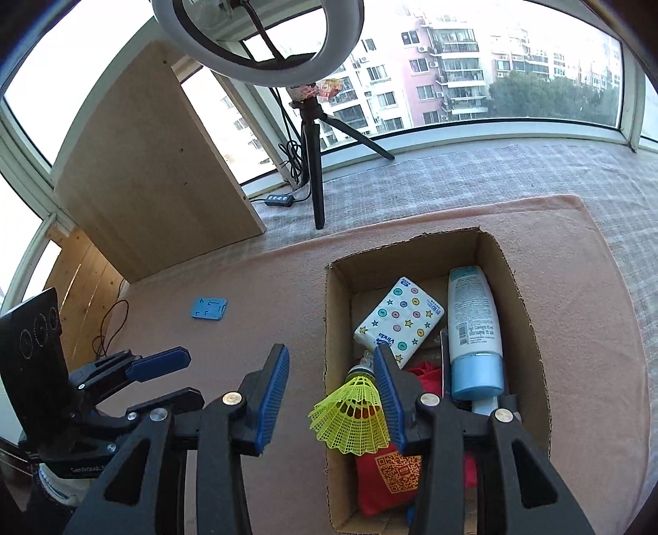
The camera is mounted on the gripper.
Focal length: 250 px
<question>camera to the spot at pixel x=253, y=253 distance pls
Measure in m.</question>
<answer>Somewhere near 0.420m.</answer>
<question>distance the star-patterned tissue pack at pixel x=401, y=319 and the spot at pixel x=399, y=301
Measure in m.</question>
<answer>About 0.017m.</answer>
<question>The black tripod at pixel x=315, y=157 from the flat blue card at pixel x=208, y=308, distance (m)?</question>
<answer>It comes to 0.290m.</answer>
